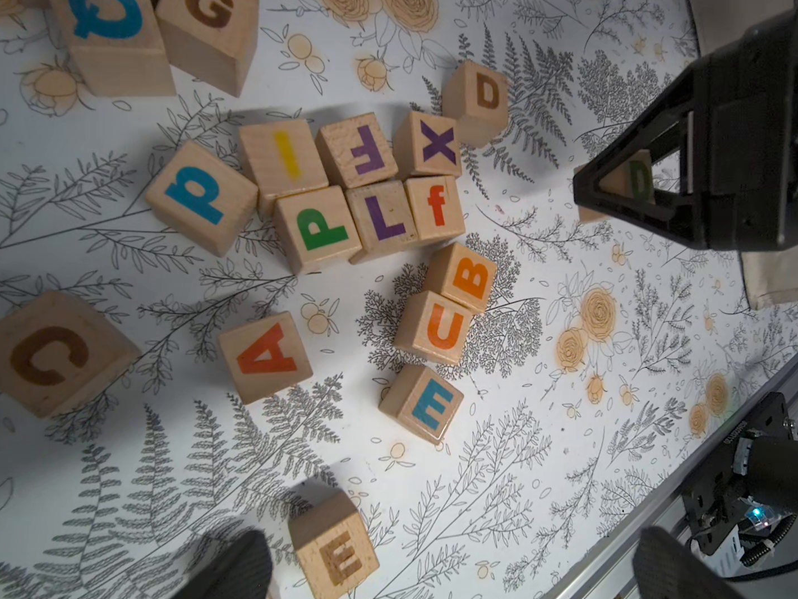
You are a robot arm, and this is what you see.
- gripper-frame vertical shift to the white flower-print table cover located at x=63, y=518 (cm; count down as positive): 4.1
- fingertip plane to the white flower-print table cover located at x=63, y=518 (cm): 3.9
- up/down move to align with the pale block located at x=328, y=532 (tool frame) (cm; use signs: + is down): 6.3
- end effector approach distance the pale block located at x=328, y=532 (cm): 5.0
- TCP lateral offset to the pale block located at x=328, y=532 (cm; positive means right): -5.3
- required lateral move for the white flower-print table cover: left
